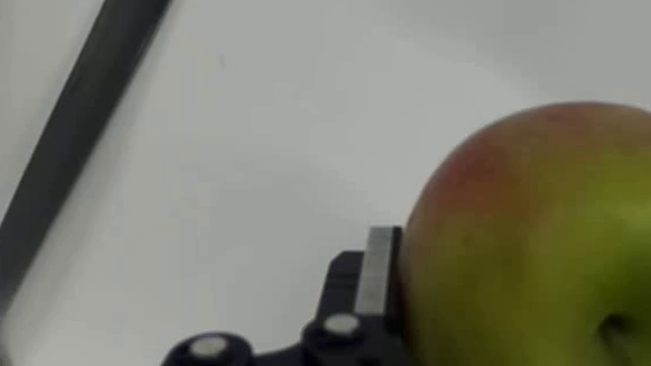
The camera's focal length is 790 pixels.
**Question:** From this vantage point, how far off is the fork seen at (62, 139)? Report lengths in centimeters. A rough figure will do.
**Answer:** Looks like 22 cm.

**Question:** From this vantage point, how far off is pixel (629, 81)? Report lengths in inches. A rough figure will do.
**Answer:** I'd estimate 8 in.

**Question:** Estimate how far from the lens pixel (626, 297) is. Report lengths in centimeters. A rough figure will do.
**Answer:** About 12 cm.

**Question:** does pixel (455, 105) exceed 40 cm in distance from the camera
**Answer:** no

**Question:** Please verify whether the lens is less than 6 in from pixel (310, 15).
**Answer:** no

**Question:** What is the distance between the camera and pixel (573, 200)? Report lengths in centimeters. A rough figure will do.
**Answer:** 12 cm, roughly.

